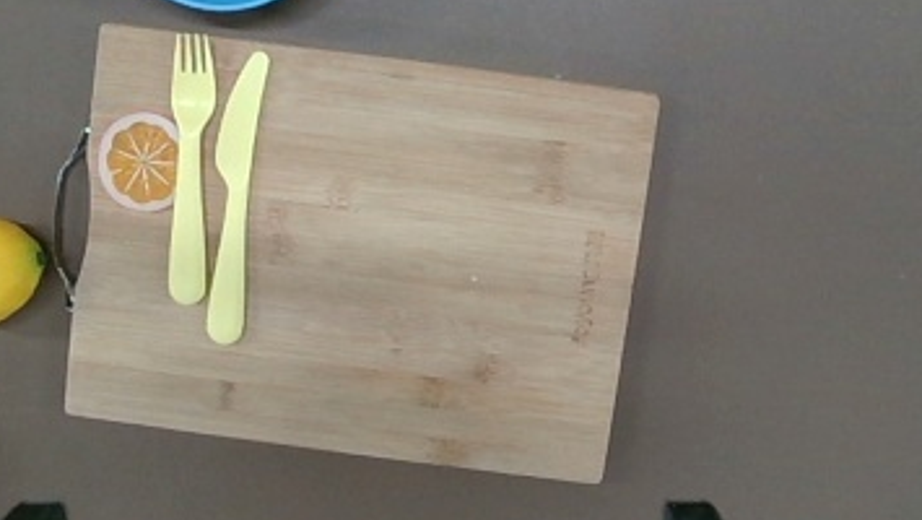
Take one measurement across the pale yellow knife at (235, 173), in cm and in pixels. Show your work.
Physical span ≈ 16.6 cm
Edge pixels: (221, 341), (246, 61)
Span in pixels = √((246 - 221)² + (341 - 61)²) = 281 px
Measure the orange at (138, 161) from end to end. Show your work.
Physical span ≈ 5.6 cm
Edge pixels: (138, 113), (138, 209)
Span in pixels = 209 - 113 = 96 px
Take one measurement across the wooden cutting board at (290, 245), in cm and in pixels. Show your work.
Physical span ≈ 32.1 cm
Edge pixels: (92, 220), (630, 289)
Span in pixels = √((630 - 92)² + (289 - 220)²) = 542 px
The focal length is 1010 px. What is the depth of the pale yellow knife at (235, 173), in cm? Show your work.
Depth = focal length · physical span / span in pixels = 1010 · 16.6 / 281 = 59.7 cm
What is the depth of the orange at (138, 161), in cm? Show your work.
Depth = focal length · physical span / span in pixels = 1010 · 5.6 / 96 = 58.9 cm
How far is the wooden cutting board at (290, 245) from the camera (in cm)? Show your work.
Depth = focal length · physical span / span in pixels = 1010 · 32.1 / 542 = 59.8 cm
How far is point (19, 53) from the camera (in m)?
0.600
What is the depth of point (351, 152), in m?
0.585
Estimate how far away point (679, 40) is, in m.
0.593
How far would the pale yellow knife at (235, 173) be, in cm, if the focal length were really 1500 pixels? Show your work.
Depth = focal length · physical span / span in pixels = 1500 · 16.6 / 281 = 88.6 cm
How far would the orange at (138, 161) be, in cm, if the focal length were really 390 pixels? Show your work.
Depth = focal length · physical span / span in pixels = 390 · 5.6 / 96 = 22.8 cm
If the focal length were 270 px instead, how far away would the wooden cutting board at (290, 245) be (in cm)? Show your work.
Depth = focal length · physical span / span in pixels = 270 · 32.1 / 542 = 16.0 cm
